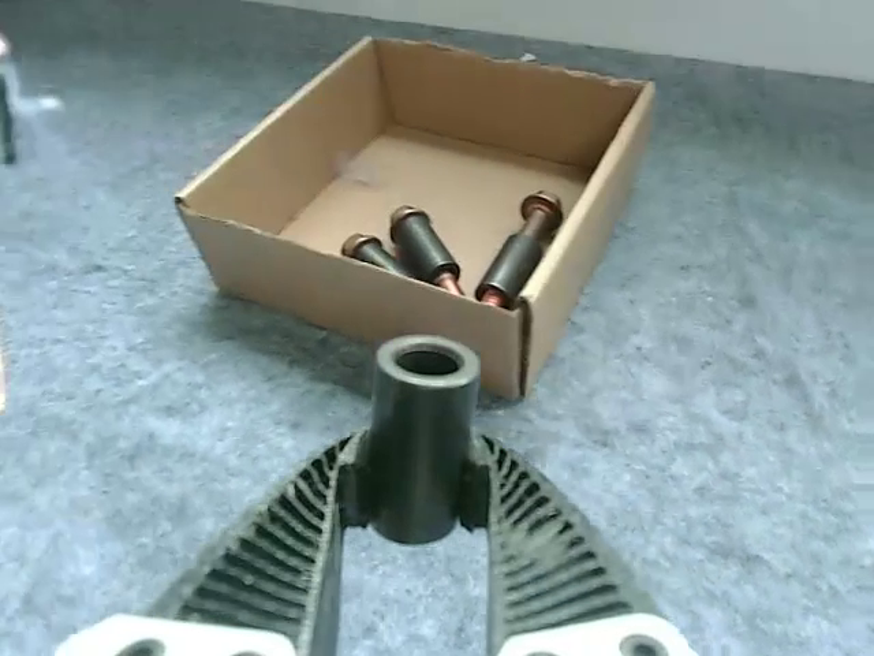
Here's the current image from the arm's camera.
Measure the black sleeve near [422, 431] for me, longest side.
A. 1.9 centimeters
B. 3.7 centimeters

B

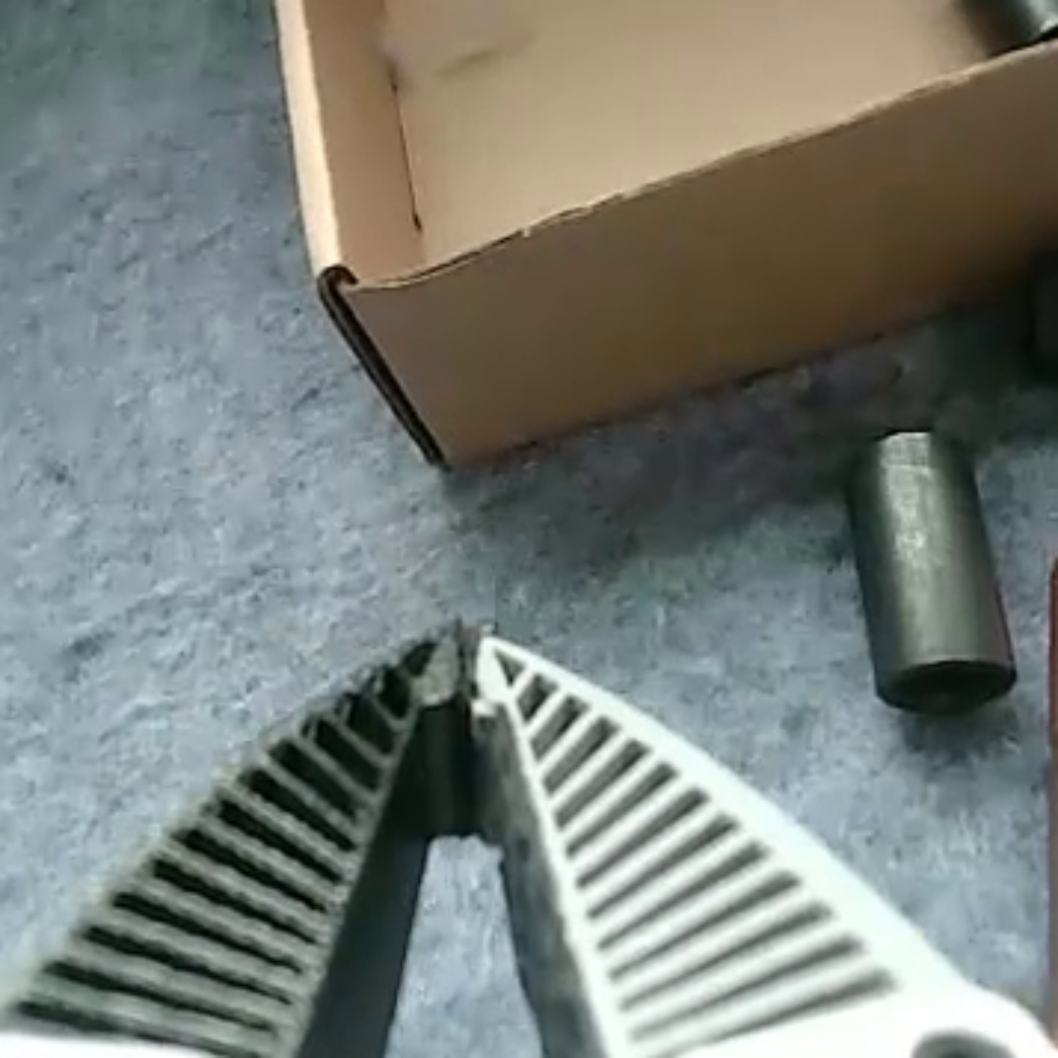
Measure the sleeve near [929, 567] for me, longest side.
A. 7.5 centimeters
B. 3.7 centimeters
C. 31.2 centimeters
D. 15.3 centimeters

B

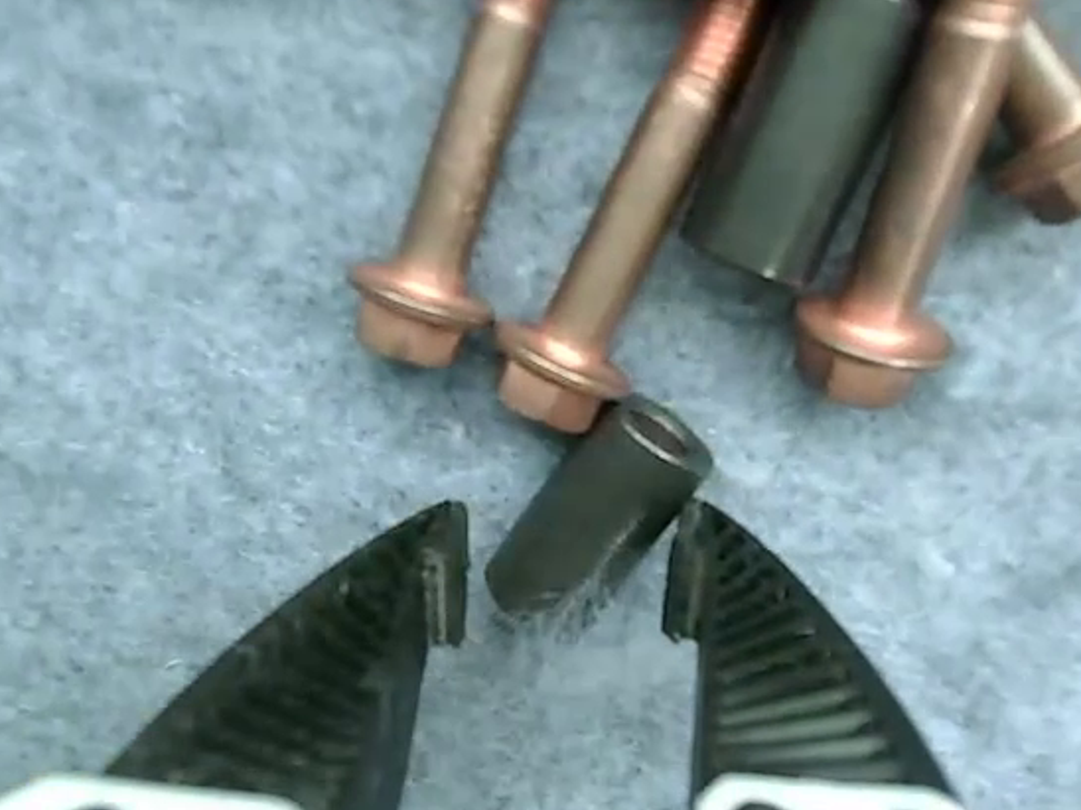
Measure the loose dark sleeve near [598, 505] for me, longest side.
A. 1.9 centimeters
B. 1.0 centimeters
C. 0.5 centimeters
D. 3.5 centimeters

D

